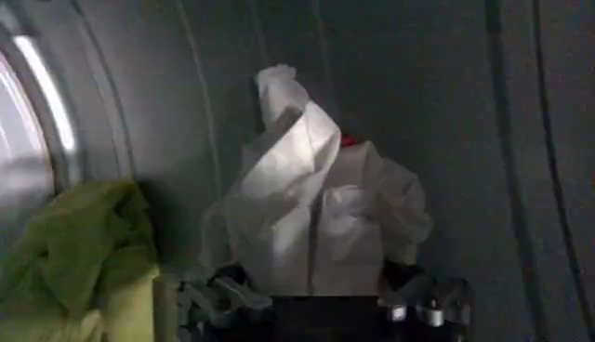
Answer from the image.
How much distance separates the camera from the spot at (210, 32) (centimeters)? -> approx. 16.4 centimeters
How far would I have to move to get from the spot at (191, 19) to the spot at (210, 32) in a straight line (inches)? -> approx. 0.5 inches
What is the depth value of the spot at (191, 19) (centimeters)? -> approx. 16.6 centimeters
